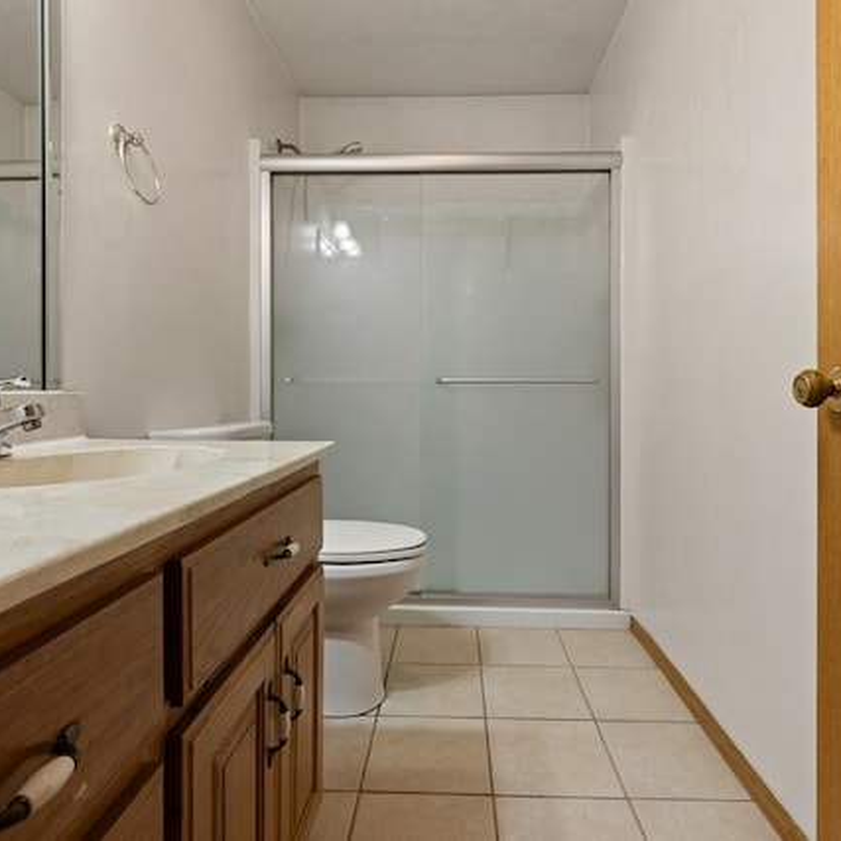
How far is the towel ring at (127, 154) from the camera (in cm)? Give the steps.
Edge pixels: (120, 123), (150, 206)
True size ≈ 20.2 cm
Size in the image = √((150 - 120)² + (206 - 123)²) = 88 px
Focal length ≈ 630 px
Depth = focal length · true size / size in the image = 630 · 20.2 / 88 = 144.6 cm
